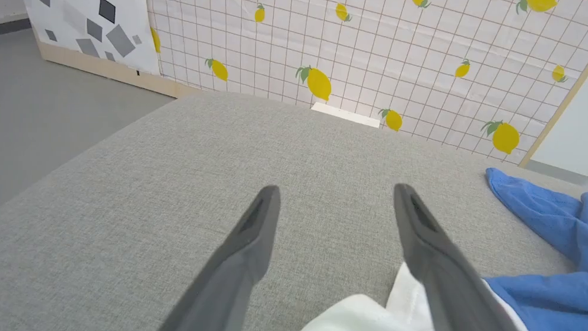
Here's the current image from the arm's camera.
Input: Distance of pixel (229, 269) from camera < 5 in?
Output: Yes
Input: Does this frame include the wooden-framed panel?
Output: Yes
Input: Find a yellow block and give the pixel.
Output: Yellow block not found
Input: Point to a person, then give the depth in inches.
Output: Not visible
